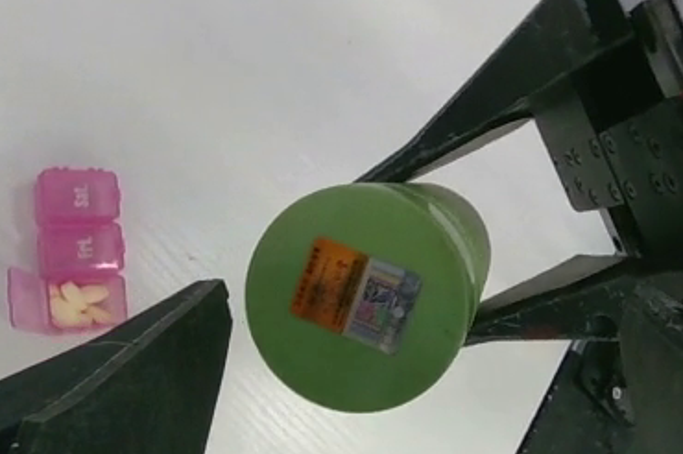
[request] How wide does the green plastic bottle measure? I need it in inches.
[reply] 2.0 inches, roughly.
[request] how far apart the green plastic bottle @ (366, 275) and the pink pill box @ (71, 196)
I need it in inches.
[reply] Somewhere around 11.0 inches.
